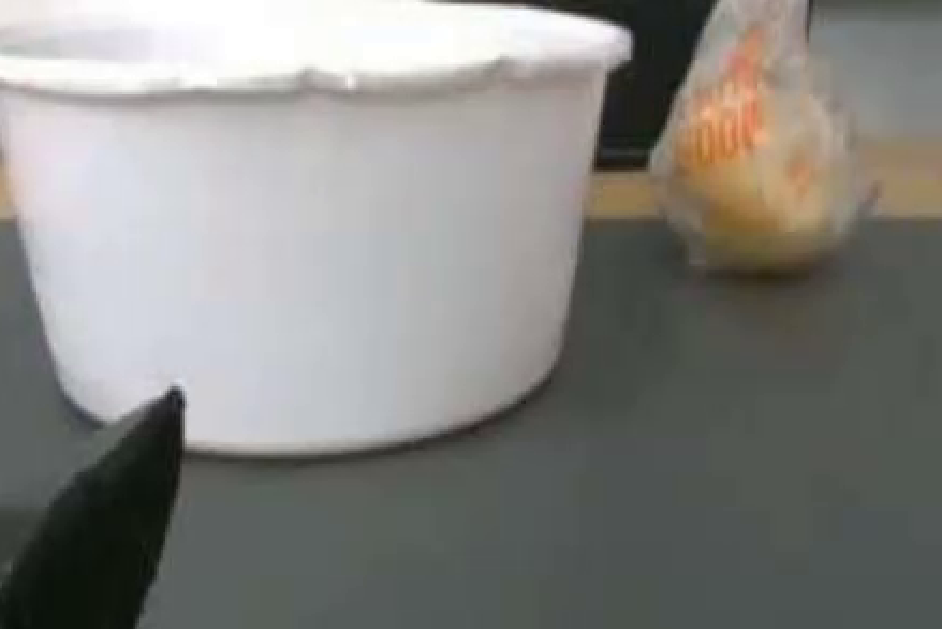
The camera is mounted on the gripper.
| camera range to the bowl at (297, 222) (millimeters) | 299 |
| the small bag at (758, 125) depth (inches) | 18 |
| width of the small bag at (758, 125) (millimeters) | 81 |
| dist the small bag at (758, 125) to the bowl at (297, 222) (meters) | 0.24 |
